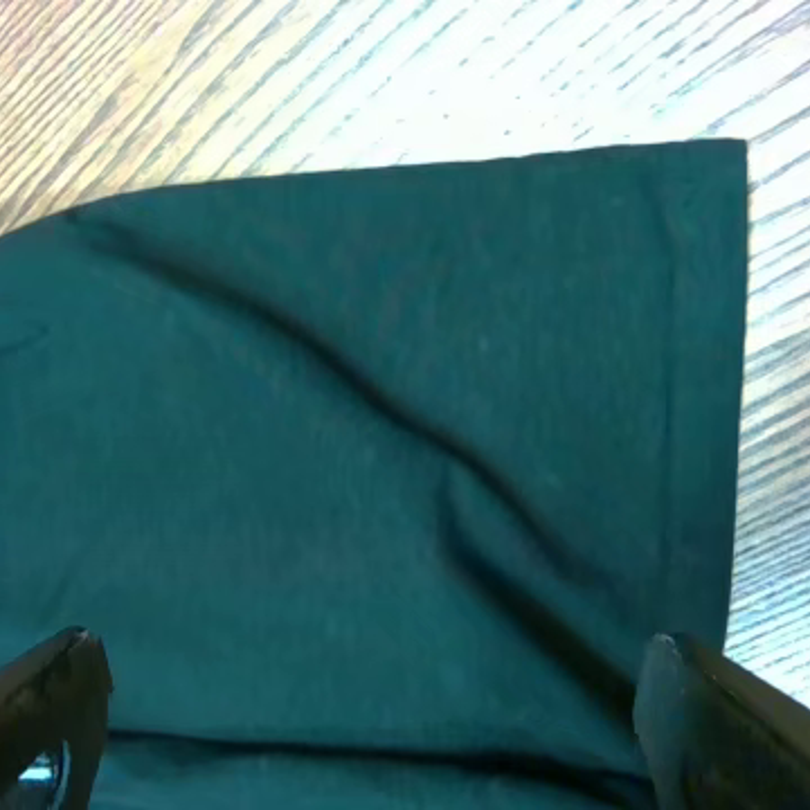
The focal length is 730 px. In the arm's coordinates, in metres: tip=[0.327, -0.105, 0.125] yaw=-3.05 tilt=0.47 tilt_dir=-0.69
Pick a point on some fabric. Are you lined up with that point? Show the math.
Fabric: pixel (291, 426)
Going straight down, the gripper lands at: (522, 474)
Offset right in the image ~ -0.075 m
Offset up in the image ~ 0.010 m
Image right, in the arm's axes = (cos(yaw), sin(yaw)) = (cos(-3.05), sin(-3.05)) = (-0.996, -0.091)
Image up, in the arm's axes = (-sin(yaw), cos(yaw)) = (0.091, -0.996)
Move = offset right * image right + offset up * image up = -0.075 * (-0.996, -0.091) + 0.010 * (0.091, -0.996) = (0.076, -0.003) m
New position = tip + move = (0.327, -0.105) + (0.076, -0.003) = (0.403, -0.108) m
Distance to move = sqrt(0.076**2 + (-0.003)**2) = 0.076 m
Lined up (within 0.02 m)? 0.076 >= 0.02, so no
